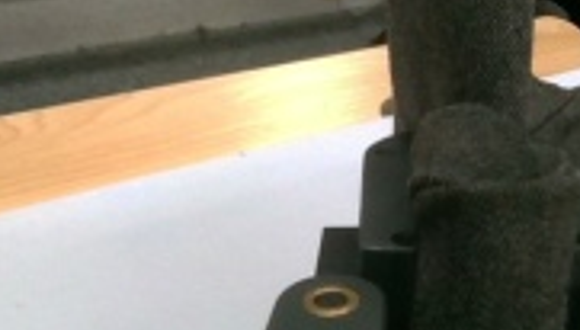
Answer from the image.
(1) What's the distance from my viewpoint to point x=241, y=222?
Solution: 38.2cm
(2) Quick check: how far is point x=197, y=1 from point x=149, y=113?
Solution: 125.4cm
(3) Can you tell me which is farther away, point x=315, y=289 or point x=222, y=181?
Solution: point x=222, y=181
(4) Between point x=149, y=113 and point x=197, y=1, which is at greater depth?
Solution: point x=197, y=1
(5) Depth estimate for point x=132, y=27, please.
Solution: 154.4cm
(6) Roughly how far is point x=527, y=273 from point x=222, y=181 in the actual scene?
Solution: 33.8cm
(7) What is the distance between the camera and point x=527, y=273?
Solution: 7.0cm
